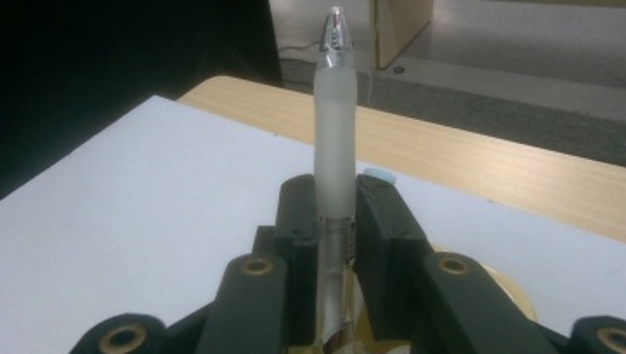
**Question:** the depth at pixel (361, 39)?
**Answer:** About 6.2 feet

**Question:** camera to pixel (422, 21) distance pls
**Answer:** About 6.1 feet

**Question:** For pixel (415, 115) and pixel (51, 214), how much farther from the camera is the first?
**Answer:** About 3.6 feet

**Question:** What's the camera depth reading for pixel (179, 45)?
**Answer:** About 3.5 feet

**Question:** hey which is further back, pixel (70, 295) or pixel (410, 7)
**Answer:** Pixel (410, 7)

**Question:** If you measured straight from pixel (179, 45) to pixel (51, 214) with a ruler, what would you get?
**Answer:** About 2.8 feet

